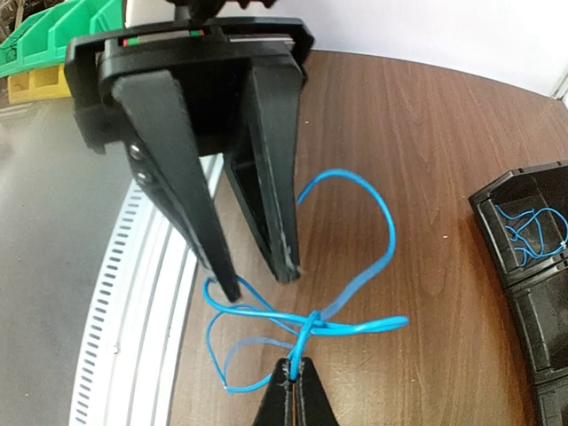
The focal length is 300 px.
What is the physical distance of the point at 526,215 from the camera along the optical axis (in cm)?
33.4

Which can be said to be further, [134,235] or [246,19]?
[134,235]

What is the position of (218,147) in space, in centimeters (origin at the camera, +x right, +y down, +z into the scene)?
(-3.4, -3.1, 14.4)

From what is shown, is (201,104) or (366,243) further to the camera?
(366,243)

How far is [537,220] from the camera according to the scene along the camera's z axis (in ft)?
1.08

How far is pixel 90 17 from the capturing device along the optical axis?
45.3cm

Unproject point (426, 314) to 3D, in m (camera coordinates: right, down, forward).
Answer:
(0.150, 0.112, 0.291)

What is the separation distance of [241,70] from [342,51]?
21.47 inches

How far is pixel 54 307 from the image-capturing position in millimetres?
296

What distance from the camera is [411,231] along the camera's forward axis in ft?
1.11

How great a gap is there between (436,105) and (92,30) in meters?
0.60

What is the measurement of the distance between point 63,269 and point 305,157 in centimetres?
36.3

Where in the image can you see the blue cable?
(307, 323)

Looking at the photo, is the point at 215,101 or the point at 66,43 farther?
the point at 66,43

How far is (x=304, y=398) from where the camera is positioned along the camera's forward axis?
0.07m

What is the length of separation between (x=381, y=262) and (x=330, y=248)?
0.192ft

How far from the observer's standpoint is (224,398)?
0.26 metres

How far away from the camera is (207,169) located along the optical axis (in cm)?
38.8
